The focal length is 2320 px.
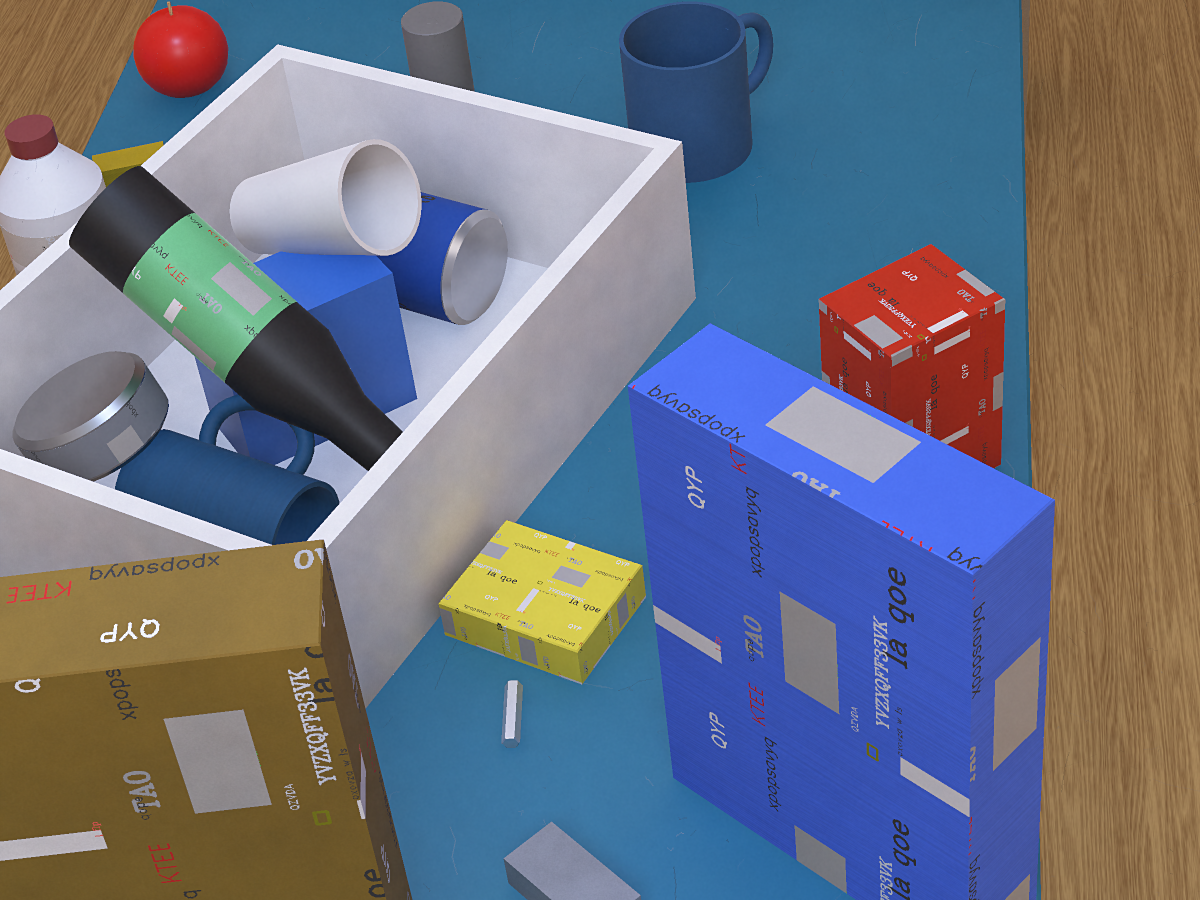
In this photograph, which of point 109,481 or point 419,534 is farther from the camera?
point 109,481

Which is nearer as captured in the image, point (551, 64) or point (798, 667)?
point (798, 667)

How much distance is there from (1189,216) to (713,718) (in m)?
1.799

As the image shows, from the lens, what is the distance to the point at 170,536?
1184mm

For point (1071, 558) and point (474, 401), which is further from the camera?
point (1071, 558)

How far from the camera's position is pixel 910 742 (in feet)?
3.286

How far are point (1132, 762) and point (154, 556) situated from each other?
3.978ft

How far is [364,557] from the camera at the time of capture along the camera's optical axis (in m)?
1.194

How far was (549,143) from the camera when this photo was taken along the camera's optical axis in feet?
4.694

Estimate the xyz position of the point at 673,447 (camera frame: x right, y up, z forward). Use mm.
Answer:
(32, 1, 1007)

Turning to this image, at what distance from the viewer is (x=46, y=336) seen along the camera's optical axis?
1.374m

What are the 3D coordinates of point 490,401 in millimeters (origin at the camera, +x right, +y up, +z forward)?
(-60, 26, 1268)

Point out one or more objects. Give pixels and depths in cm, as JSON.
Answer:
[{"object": "bottle", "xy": [228, 313], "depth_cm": 125.6}]

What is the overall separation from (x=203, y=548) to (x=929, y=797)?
1.291 feet

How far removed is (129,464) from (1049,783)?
111.8cm

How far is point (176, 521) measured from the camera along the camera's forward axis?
1184mm

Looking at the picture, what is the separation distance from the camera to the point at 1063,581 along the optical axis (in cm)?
232.8

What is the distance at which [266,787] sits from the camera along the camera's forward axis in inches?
36.56
